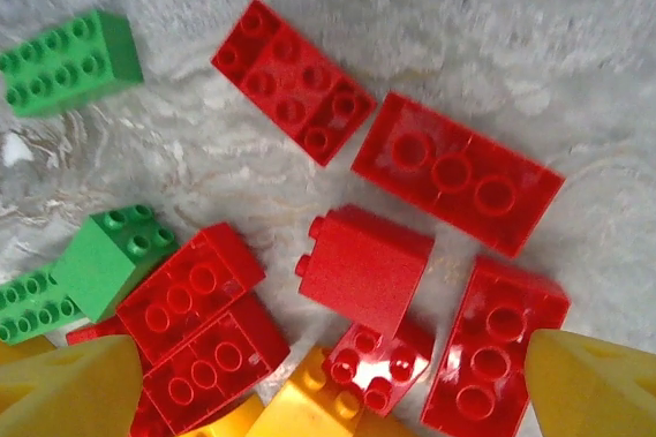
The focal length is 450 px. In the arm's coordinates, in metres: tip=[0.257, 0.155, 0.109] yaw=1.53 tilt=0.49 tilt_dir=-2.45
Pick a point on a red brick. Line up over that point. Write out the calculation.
Red brick: pixel (363, 266)
Going straight down, the gripper lands at: (395, 274)
Offset right in the image ≈ -0.011 m
Offset up in the image ≈ 0.002 m
Image right, in the arm's axes = (cos(yaw), sin(yaw)) = (cos(1.53), sin(1.53)) = (0.041, 0.999)
Image up, in the arm's axes = (-sin(yaw), cos(yaw)) = (-0.999, 0.041)
Move = offset right * image right + offset up * image up = -0.011 * (0.041, 0.999) + 0.002 * (-0.999, 0.041) = (-0.002, -0.011) m
New position = tip + move = (0.257, 0.155) + (-0.002, -0.011) = (0.255, 0.144) m
Distance to move = sqrt((-0.002)^2 + (-0.011)^2) = 0.011 m
Lined up already (within 0.02 m)? 0.011 < 0.02, so yes
